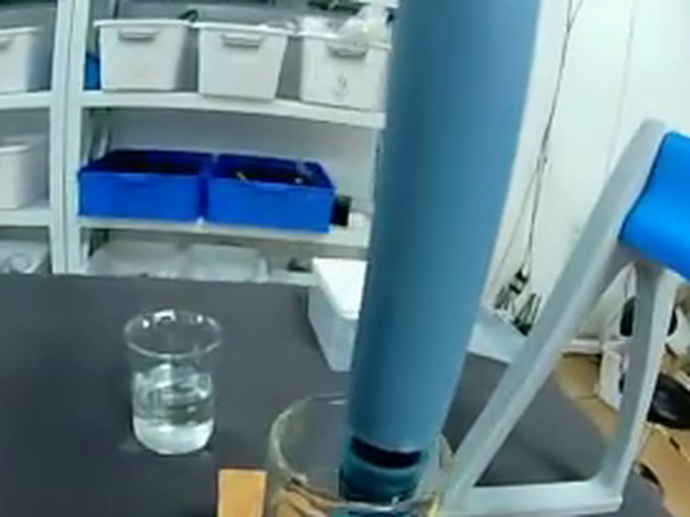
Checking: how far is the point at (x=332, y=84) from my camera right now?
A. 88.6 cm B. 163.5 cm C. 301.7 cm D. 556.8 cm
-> B
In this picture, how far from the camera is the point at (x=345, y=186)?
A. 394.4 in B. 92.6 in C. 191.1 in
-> B
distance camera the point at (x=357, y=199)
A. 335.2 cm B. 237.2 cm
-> B
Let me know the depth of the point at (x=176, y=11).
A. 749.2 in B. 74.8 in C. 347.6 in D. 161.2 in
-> B
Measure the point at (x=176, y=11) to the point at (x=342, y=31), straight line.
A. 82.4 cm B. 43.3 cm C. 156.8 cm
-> A
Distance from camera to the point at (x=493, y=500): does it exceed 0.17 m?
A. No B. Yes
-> B
